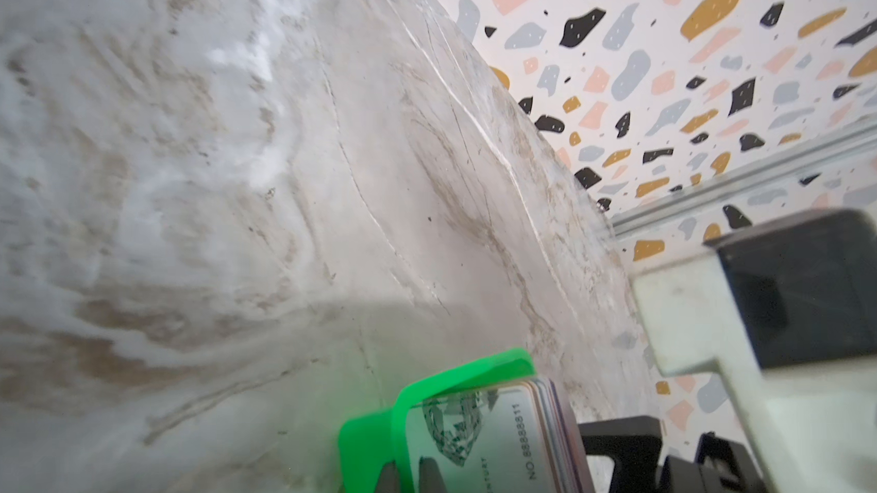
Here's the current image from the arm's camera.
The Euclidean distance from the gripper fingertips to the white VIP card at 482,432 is 27 mm.
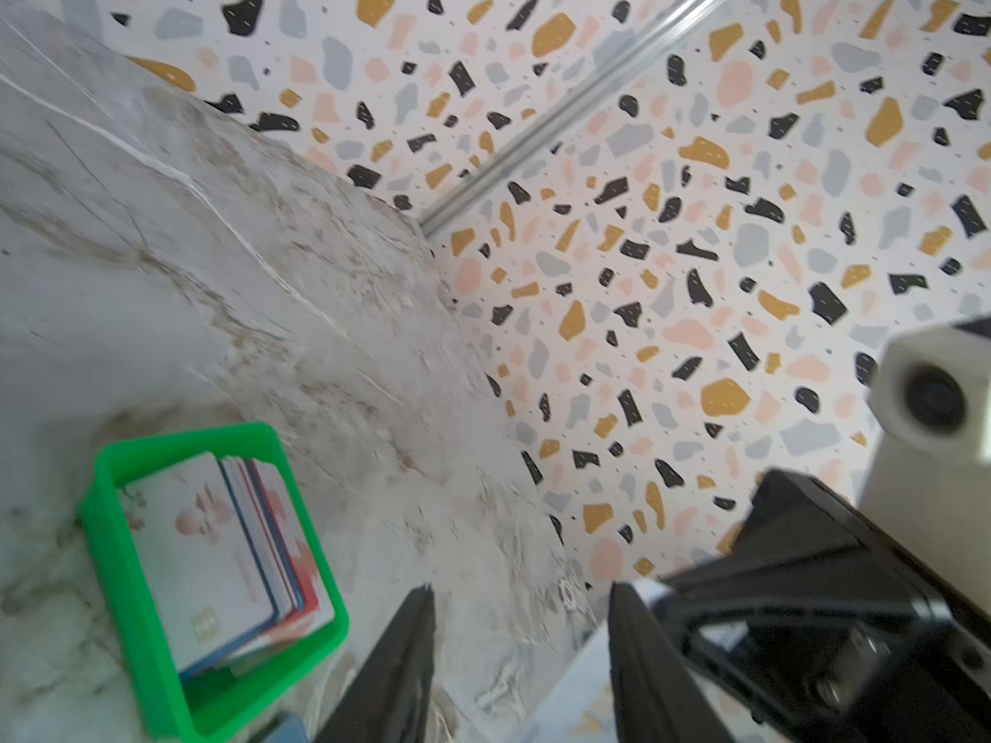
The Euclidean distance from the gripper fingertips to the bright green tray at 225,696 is 221 mm.
